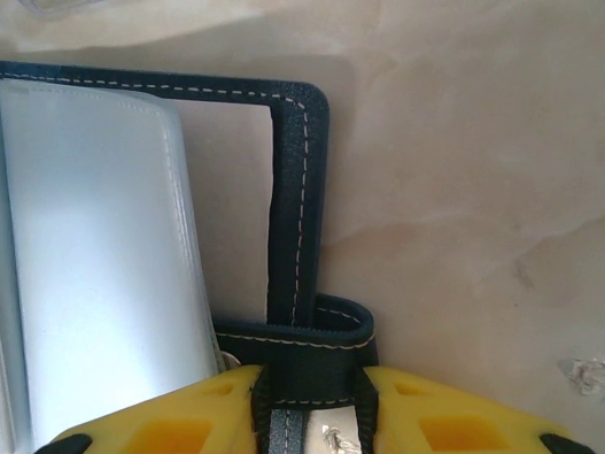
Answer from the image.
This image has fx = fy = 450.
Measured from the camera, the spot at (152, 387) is 97 mm away.
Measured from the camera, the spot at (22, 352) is 113 mm away.
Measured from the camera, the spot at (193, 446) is 71 mm away.
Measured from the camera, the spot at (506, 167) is 77 mm away.
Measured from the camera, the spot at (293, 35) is 84 mm away.
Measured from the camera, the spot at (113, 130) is 86 mm away.
